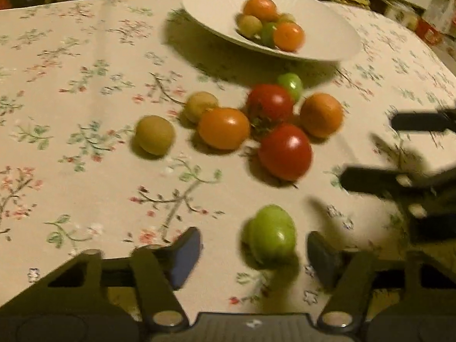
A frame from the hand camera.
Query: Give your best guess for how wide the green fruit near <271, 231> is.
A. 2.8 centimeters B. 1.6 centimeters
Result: A
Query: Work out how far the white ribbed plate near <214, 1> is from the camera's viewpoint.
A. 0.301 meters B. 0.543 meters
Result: A
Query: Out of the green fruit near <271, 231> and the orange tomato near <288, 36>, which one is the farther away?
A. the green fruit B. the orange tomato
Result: B
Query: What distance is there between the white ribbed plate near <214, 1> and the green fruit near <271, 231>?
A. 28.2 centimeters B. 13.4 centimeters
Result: A
